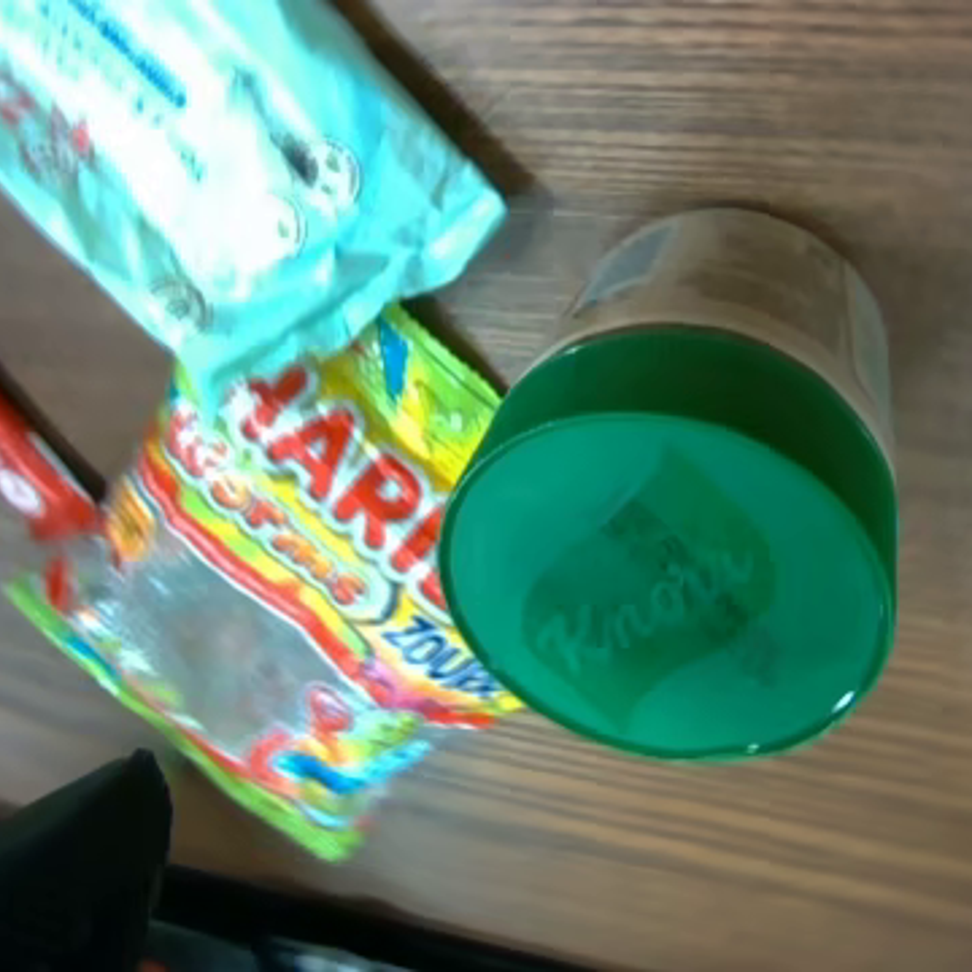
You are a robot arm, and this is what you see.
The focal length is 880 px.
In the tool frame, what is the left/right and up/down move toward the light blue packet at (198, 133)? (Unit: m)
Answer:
The sideways and vertical offset from the gripper's axis to the light blue packet at (198, 133) is 0.076 m left and 0.063 m up.
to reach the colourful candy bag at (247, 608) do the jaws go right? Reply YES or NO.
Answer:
NO
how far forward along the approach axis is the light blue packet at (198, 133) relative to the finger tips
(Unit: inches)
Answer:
4.3 in along the approach axis.
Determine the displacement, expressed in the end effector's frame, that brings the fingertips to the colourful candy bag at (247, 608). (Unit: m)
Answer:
The fingertips will meet the colourful candy bag at (247, 608) after a gripper-frame move of 0.093 m left, 0.058 m down and 0.128 m forward.
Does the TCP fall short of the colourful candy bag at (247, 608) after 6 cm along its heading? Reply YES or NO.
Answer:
YES
